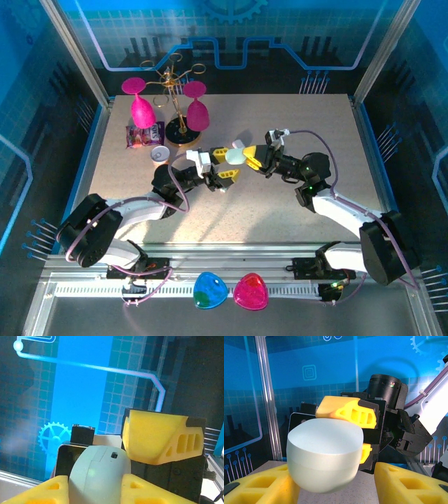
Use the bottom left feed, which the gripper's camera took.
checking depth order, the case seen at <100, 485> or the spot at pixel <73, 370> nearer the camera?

It's the case seen at <100, 485>.

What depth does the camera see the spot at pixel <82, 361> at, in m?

Roughly 0.721m from the viewpoint.

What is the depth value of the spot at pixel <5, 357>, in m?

Depth: 0.743m.

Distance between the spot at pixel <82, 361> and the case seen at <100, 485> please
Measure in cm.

approx 68.4cm

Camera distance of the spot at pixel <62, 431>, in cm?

That's 80.0cm.

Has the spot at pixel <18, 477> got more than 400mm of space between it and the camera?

Yep.

